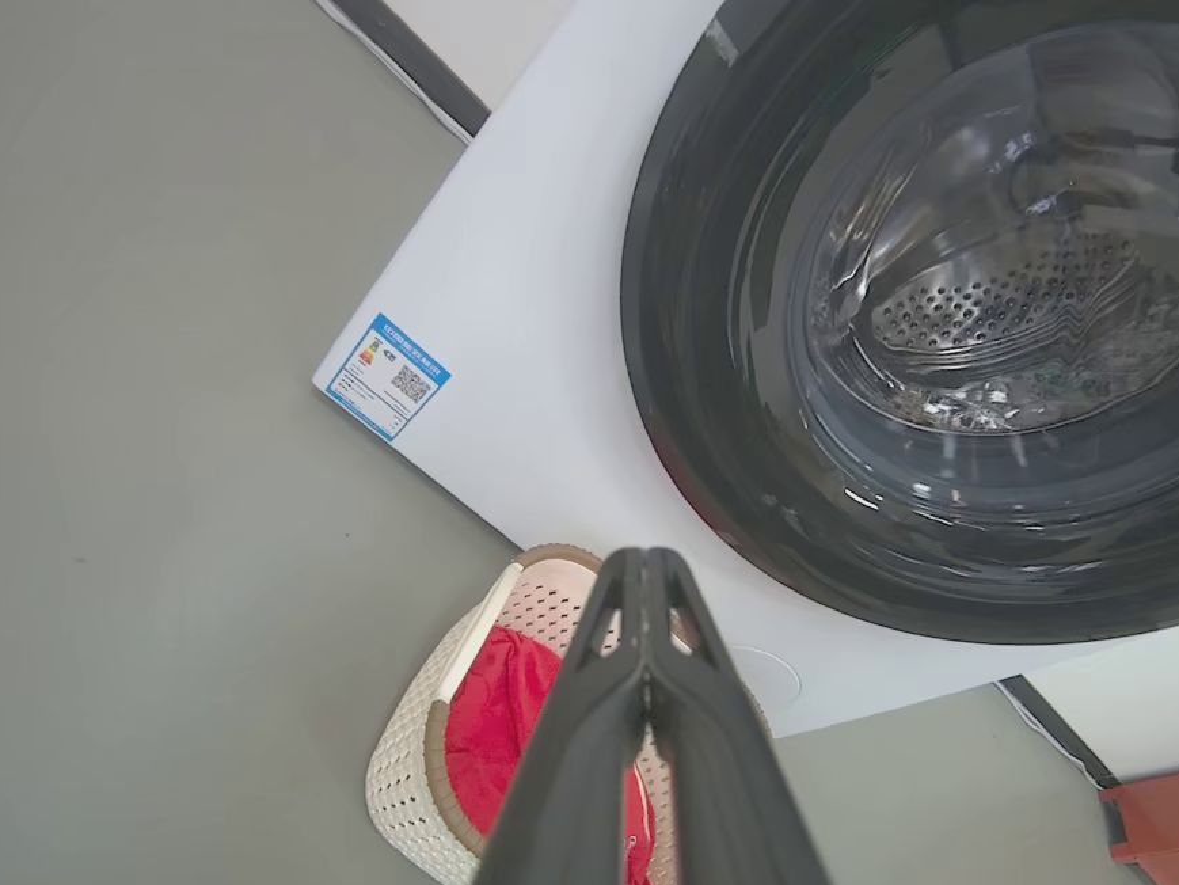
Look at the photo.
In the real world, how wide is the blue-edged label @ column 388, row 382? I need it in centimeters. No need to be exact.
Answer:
About 7 cm
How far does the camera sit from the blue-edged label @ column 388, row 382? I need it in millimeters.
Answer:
About 550 mm
